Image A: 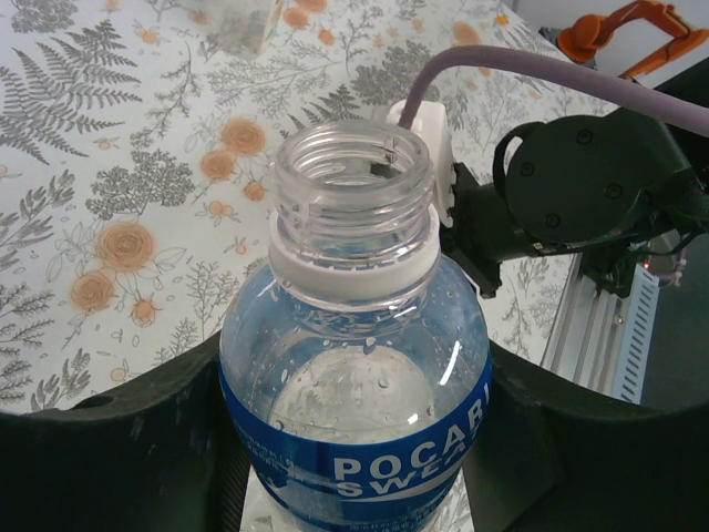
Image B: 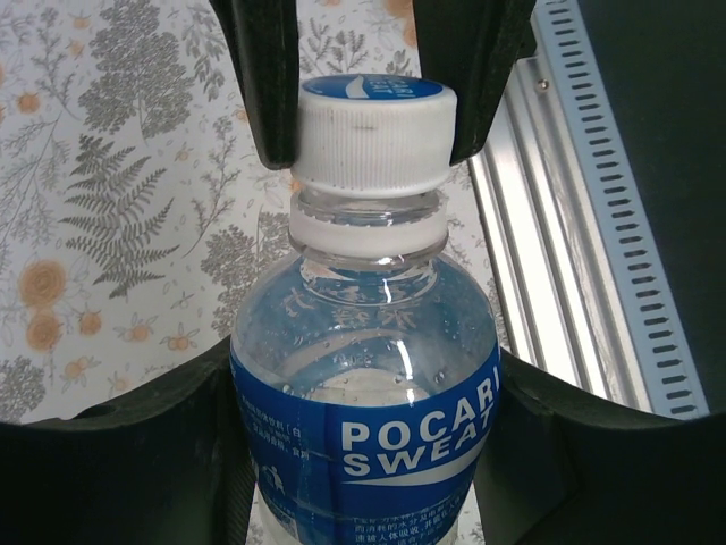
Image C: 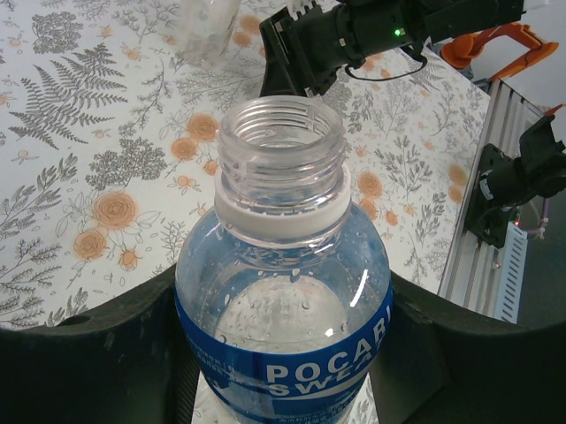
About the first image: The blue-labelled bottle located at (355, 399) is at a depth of 3.2 inches.
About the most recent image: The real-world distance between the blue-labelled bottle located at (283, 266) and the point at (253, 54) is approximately 19.2 inches.
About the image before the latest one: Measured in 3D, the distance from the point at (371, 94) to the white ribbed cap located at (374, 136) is 0.3 inches.
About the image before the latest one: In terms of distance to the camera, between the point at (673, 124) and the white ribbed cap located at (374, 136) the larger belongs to the point at (673, 124).
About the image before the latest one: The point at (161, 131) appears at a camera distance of 15.6 inches.
